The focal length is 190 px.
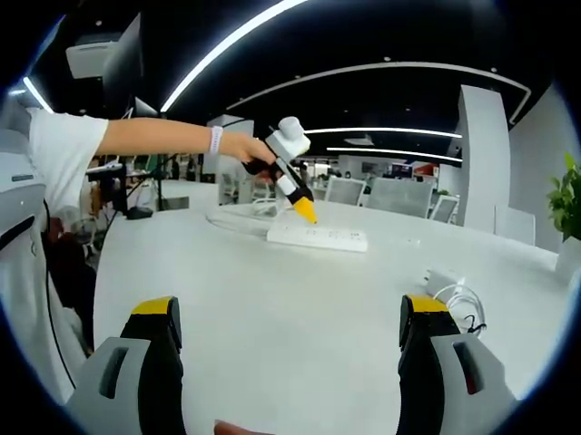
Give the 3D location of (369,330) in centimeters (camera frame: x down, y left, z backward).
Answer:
(11.2, -7.8, -15.3)

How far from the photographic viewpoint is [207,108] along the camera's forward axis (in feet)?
13.806

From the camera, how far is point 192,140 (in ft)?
0.942

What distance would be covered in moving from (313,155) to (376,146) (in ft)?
6.187

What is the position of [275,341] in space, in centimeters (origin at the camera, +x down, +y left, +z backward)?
(10.8, 1.3, -14.1)

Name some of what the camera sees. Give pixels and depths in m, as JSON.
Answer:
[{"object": "charger", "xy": [443, 279], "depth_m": 0.173}]

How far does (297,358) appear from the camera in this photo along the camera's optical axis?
0.402 feet

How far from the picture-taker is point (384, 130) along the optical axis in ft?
13.813

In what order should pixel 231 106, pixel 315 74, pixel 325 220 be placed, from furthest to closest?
pixel 231 106
pixel 315 74
pixel 325 220

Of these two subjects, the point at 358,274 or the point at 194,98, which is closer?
the point at 358,274

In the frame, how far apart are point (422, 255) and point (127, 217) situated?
32.08 inches

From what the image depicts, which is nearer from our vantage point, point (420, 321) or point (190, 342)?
point (420, 321)

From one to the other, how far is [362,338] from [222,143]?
35.3cm

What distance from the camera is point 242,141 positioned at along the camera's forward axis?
0.329m

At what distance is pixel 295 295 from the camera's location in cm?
21.4

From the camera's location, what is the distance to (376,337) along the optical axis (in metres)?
0.142

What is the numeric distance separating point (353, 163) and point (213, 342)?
5575mm

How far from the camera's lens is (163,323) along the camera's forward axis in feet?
0.216
